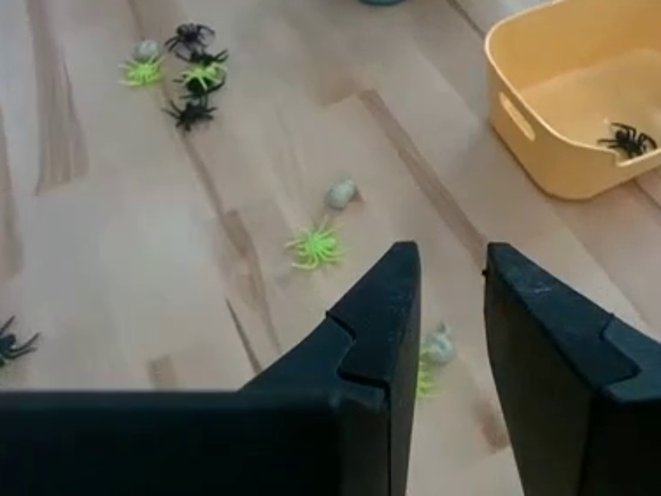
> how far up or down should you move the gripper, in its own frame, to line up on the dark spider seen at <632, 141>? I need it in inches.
1.7 inches down
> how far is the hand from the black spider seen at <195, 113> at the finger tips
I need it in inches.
roughly 11.6 inches
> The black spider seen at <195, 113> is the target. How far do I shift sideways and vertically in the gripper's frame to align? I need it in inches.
5.7 inches to the left, 1.3 inches down
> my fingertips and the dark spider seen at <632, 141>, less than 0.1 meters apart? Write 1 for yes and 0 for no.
0
